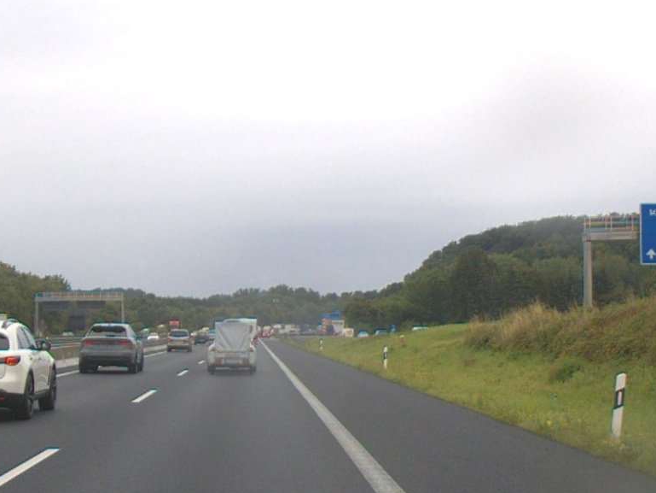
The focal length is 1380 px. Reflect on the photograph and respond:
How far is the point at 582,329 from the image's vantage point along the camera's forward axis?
41.2 m

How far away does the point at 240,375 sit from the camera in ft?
158

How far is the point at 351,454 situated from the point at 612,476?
3739 mm

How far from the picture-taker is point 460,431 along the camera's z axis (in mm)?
21731

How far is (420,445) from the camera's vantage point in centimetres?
1909

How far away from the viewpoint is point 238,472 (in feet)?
49.5

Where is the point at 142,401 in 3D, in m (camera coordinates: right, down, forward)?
(-4.11, 3.24, 30.19)

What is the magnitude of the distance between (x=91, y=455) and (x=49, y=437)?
3.20 meters

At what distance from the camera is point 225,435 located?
2029 cm

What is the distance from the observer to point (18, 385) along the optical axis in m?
22.2

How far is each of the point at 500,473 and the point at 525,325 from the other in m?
34.7

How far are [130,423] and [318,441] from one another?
15.0 feet

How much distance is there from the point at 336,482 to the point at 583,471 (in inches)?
127

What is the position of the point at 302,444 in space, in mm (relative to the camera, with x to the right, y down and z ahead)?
(-348, 2579, 18730)

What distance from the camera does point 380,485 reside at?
13.9 meters

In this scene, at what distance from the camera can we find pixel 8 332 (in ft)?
74.8

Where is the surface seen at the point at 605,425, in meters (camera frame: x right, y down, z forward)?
(4.43, 2.72, 22.14)

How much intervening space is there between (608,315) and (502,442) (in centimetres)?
2207
